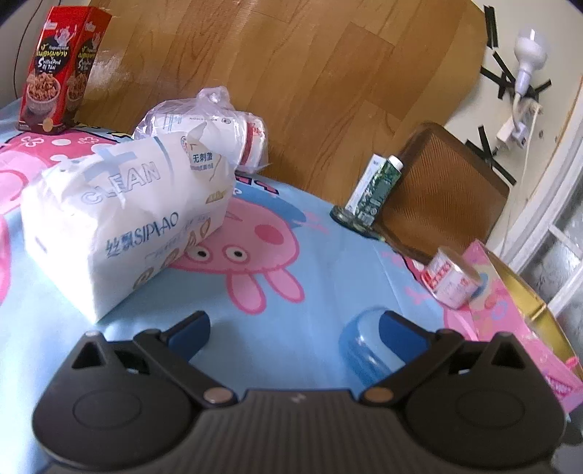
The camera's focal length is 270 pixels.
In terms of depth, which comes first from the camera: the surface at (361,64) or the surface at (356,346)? the surface at (356,346)
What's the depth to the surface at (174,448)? 0.040 m
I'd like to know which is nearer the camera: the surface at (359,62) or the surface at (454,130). the surface at (359,62)
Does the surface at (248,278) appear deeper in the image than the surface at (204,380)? yes
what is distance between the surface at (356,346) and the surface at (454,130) 0.534 m
